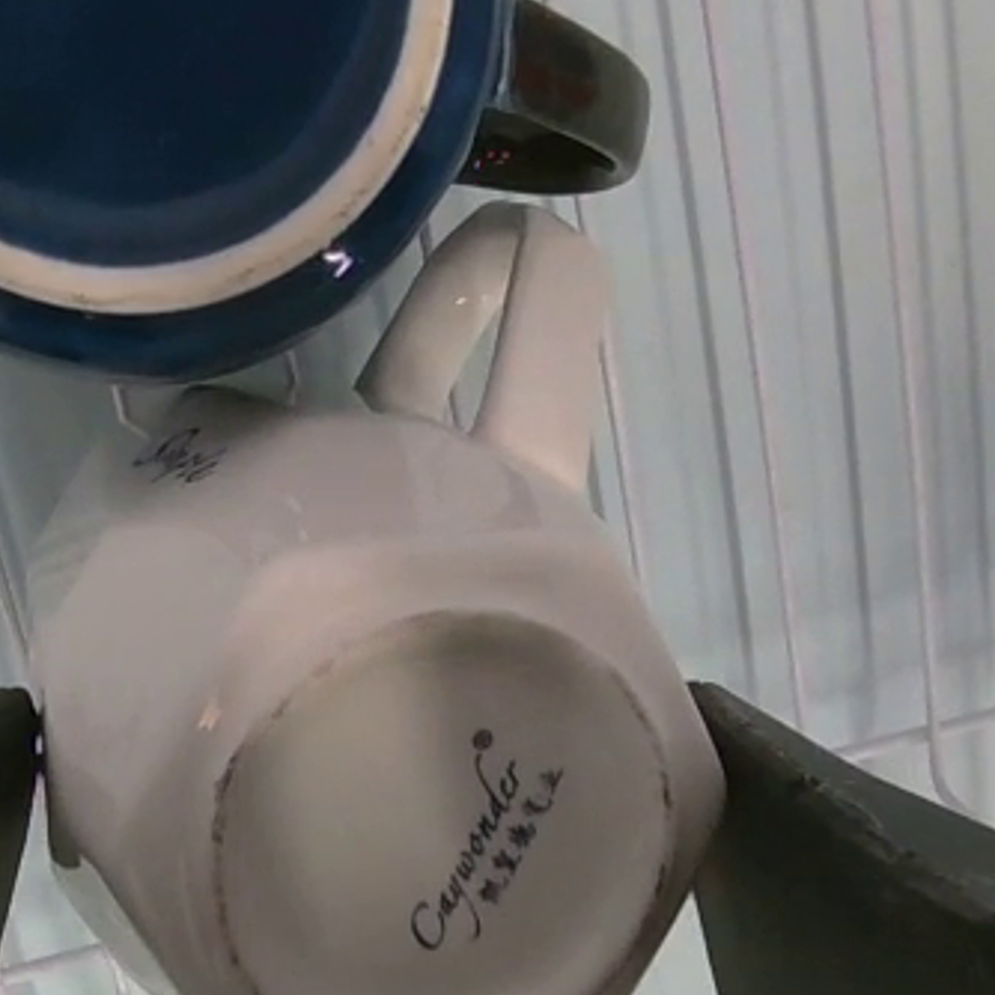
Operator question: is the dark blue mug at (117, 90) on the right of the gripper?
=> no
What's the lateral misalignment of the cream-white mug at (370, 820) relative to the jaws in millimeters?
=> right 2 mm
find the forward offset of the dark blue mug at (117, 90) from the fingertips along the tool axis
(Unit: millimeters)
=> about 34 mm
